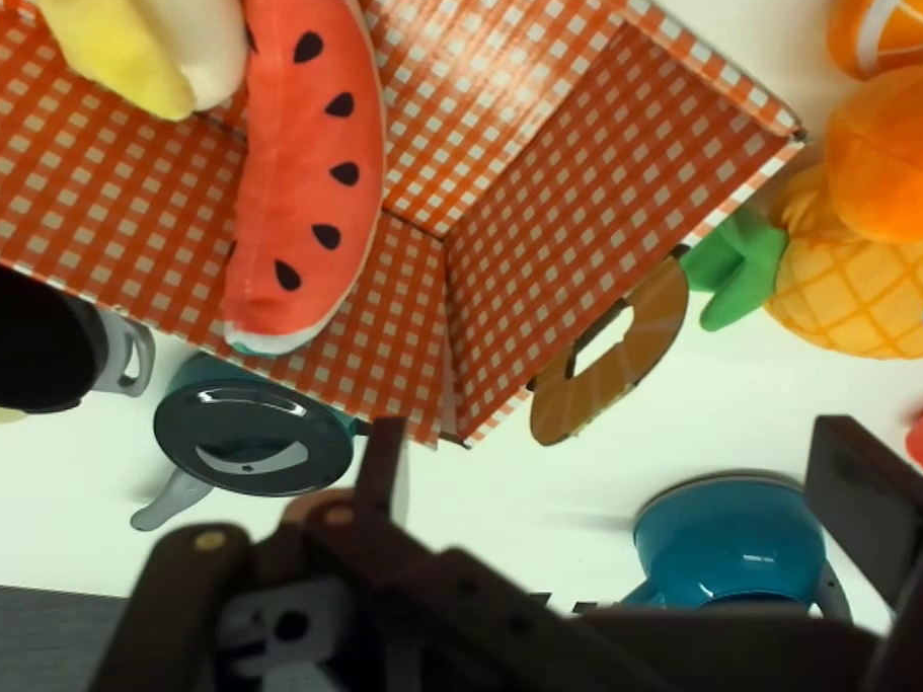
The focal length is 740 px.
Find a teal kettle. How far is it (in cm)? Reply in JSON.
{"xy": [737, 541], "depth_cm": 46.6}
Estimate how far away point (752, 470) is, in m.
0.485
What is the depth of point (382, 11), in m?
0.274
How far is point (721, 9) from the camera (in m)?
0.275
